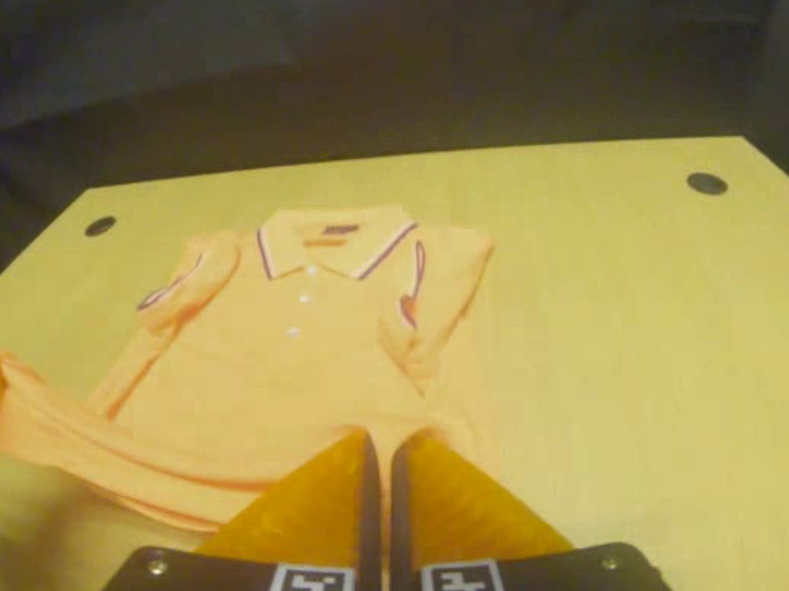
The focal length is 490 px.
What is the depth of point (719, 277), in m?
0.369
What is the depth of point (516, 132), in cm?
63.6
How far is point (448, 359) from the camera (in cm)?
35.3
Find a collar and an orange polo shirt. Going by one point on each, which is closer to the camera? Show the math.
Collar: at (373, 229), depth ~ 50.3 cm
Orange polo shirt: at (306, 310), depth ~ 42.3 cm
Depths: 42.3 < 50.3
Closer: orange polo shirt
